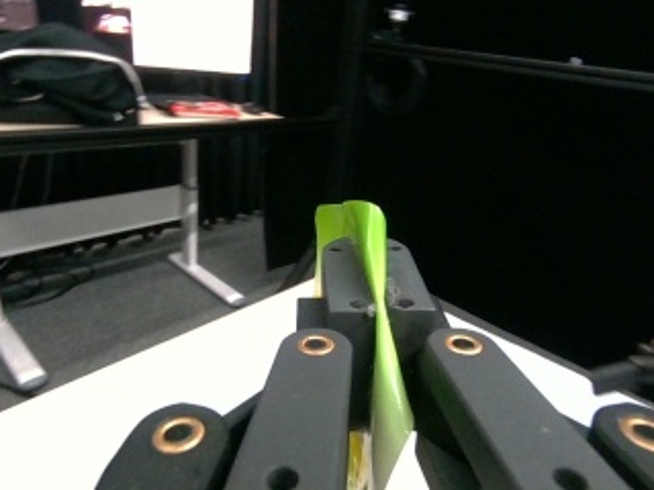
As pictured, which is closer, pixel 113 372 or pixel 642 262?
pixel 113 372

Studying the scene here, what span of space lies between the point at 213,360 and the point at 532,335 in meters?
1.175

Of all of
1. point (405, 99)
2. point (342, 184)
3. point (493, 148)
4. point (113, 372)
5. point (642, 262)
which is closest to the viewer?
point (113, 372)

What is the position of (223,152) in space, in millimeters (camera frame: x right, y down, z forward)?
(-534, -481, 2291)

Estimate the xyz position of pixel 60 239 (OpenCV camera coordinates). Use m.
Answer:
(-0.958, -0.018, 1.576)

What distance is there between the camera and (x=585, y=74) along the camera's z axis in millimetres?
1092

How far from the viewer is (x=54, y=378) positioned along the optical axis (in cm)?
131.4

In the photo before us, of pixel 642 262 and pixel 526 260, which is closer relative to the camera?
pixel 642 262

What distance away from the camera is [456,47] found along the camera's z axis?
134.1 cm

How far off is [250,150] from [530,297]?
1.623 m

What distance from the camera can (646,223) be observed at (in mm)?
1126

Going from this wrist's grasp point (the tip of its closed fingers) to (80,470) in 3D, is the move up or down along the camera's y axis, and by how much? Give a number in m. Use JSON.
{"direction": "down", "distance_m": 0.168}

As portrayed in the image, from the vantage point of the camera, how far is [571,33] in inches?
44.48

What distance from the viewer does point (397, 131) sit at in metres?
1.547

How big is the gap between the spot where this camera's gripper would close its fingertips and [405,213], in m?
1.506

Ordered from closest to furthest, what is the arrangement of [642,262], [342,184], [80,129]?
[80,129]
[642,262]
[342,184]

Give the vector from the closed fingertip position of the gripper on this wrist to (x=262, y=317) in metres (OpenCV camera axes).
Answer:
(-0.095, 0.090, 0.480)

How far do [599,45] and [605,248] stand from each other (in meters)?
0.518

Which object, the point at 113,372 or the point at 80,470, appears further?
the point at 113,372

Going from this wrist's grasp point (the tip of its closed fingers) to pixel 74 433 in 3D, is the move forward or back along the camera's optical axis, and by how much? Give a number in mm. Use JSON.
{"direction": "forward", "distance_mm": 280}

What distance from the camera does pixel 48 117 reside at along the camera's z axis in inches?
39.21

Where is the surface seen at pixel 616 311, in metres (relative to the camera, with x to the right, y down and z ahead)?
(0.791, 0.182, 1.213)

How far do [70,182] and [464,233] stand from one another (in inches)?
58.90

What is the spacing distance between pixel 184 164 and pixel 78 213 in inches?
16.89

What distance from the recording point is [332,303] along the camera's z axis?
83 millimetres

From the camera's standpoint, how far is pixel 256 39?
1.776 metres

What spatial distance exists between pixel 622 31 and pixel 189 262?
1696mm
